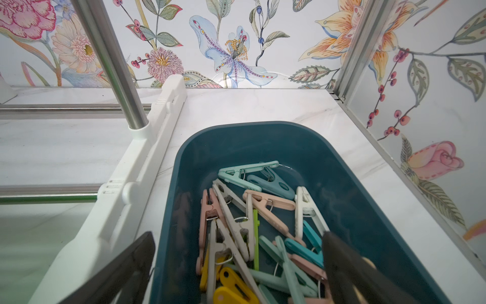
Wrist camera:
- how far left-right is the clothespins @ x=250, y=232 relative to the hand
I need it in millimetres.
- 11 mm to the right
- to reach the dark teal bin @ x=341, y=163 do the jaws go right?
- Yep
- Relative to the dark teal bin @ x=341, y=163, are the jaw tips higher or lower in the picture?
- Lower
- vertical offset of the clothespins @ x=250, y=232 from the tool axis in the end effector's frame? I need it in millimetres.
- 46 mm down
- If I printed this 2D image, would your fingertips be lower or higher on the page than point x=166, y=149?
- Lower
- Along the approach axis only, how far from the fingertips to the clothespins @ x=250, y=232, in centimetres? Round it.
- 4 cm
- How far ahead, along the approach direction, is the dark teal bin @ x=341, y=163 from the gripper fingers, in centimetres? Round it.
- 8 cm
